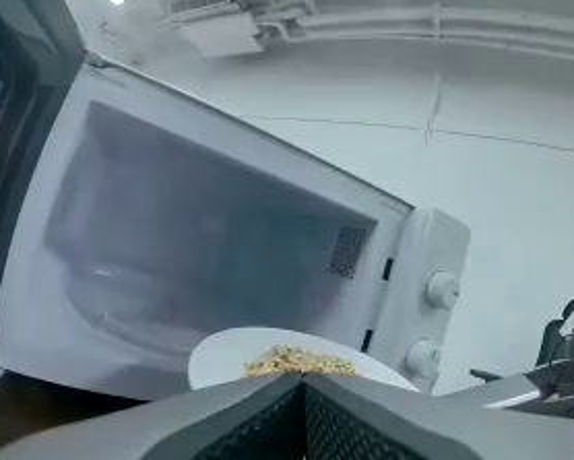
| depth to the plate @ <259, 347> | 207 mm |
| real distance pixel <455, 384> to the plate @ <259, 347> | 1995 mm |
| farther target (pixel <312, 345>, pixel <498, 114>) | Pixel <498, 114> |
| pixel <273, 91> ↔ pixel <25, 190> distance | 3055 mm |
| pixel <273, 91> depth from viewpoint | 2911 mm |
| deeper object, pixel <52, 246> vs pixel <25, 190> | Pixel <52, 246> |
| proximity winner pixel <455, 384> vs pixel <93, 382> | Pixel <93, 382> |
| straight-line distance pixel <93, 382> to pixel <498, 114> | 2598 mm |
